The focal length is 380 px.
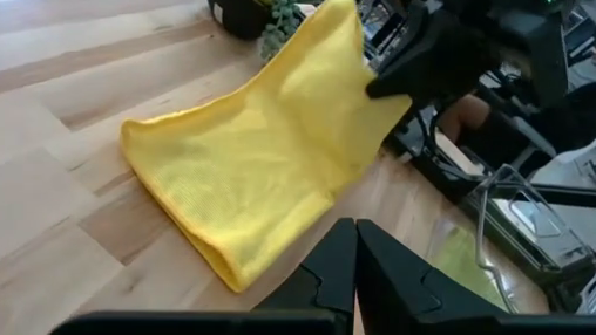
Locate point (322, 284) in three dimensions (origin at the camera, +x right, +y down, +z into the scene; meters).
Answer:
(0.004, 0.020, 0.066)

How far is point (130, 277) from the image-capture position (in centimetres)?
22.7

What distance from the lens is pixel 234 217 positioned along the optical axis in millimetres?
286

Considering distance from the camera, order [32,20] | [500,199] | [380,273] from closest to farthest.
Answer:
[380,273] → [32,20] → [500,199]

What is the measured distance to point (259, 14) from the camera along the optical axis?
0.425m

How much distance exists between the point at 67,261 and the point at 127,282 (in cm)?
3.3

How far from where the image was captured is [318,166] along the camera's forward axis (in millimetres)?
340

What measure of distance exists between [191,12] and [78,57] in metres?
0.162

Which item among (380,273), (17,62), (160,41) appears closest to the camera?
(380,273)

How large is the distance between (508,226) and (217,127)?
0.443 metres

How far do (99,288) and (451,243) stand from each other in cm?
38.4

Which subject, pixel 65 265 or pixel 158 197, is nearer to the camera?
pixel 65 265

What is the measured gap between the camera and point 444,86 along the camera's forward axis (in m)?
0.270

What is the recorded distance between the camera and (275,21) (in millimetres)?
436

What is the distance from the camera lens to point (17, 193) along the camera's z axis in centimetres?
22.0

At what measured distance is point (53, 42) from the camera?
0.296 meters

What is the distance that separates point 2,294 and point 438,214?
435mm

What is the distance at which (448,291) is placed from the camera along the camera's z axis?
0.063 metres

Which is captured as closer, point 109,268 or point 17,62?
point 109,268

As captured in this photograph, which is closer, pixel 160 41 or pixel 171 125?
pixel 171 125

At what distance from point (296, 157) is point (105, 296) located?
182 millimetres

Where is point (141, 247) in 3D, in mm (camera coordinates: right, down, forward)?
(-96, 50, 241)

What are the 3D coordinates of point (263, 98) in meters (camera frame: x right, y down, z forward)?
(-0.030, -0.061, 0.341)
